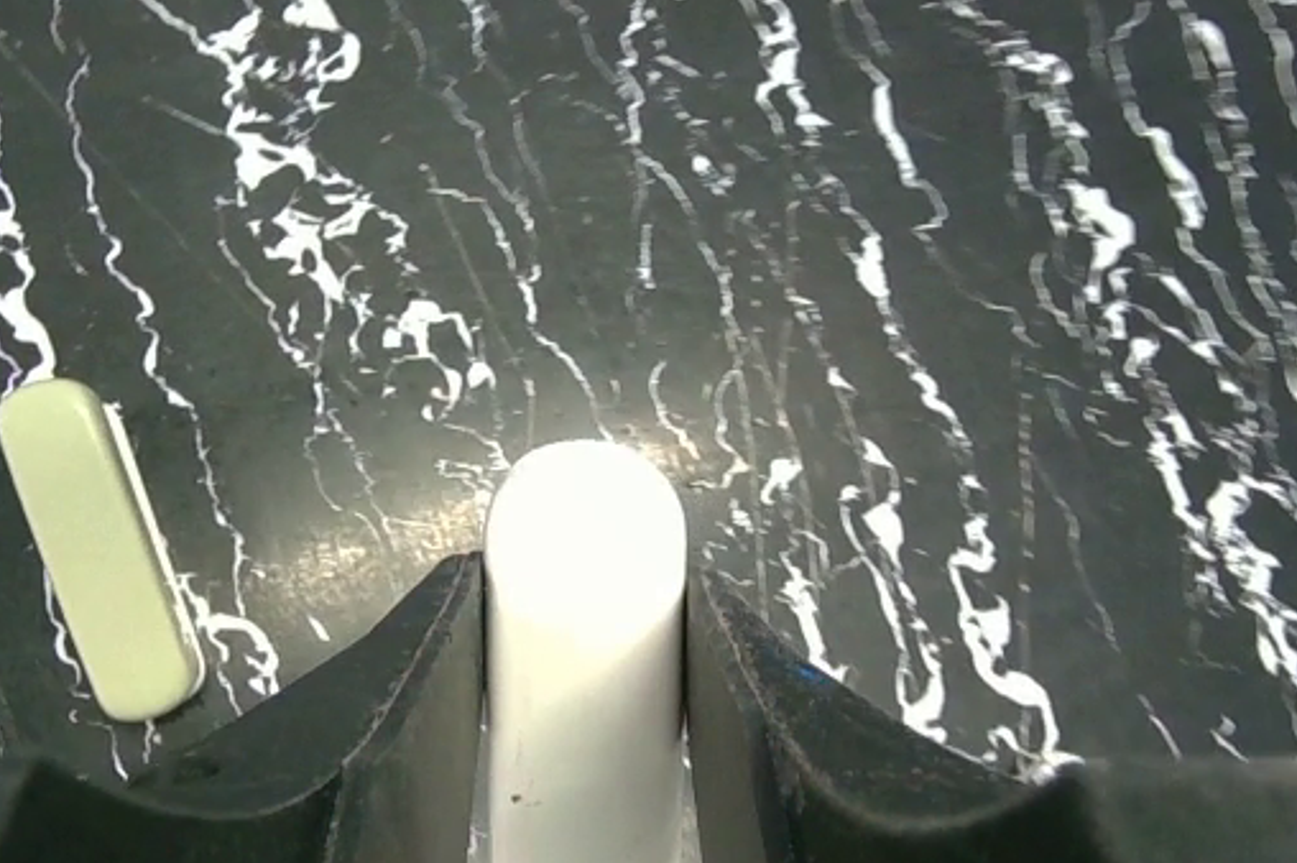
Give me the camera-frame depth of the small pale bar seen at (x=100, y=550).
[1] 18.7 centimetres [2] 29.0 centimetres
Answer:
[2] 29.0 centimetres
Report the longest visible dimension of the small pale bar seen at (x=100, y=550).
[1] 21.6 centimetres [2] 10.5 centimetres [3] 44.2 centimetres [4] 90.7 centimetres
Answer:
[2] 10.5 centimetres
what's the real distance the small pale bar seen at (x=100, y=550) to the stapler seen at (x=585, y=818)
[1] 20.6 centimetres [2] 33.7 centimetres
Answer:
[1] 20.6 centimetres
